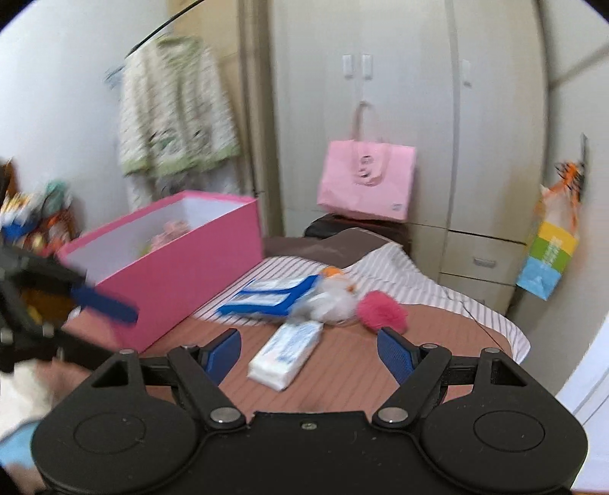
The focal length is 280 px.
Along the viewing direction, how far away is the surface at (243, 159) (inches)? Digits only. 47.1
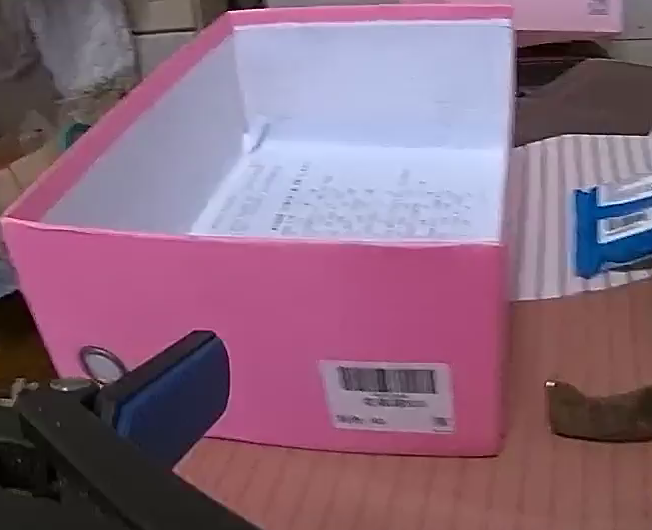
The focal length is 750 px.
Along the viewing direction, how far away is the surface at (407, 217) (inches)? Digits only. 17.1
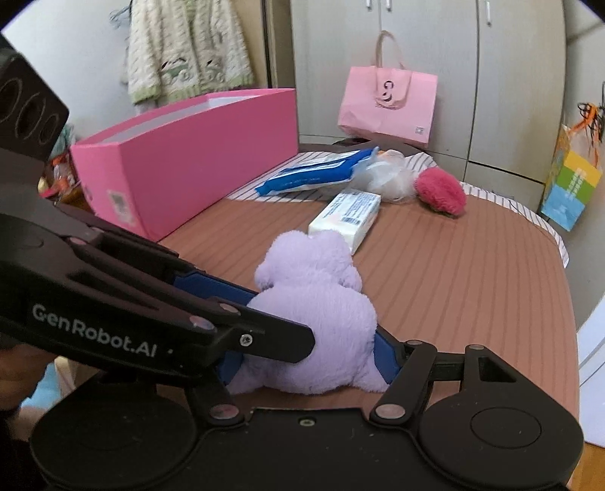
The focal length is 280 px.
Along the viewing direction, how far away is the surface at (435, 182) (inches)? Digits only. 9.6
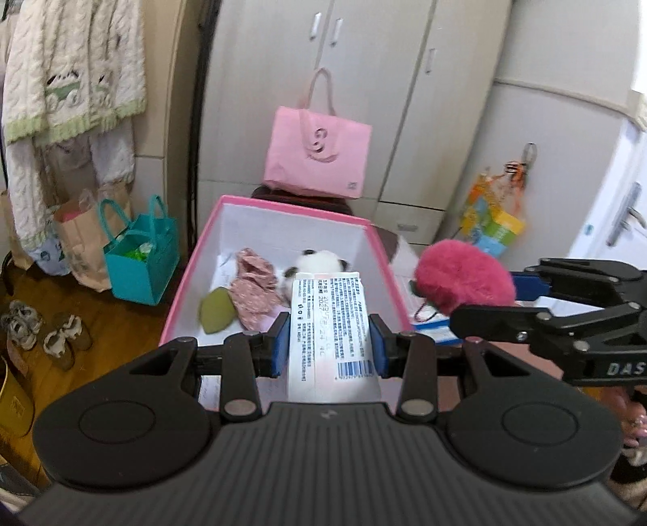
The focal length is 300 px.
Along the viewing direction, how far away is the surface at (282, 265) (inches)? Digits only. 16.3
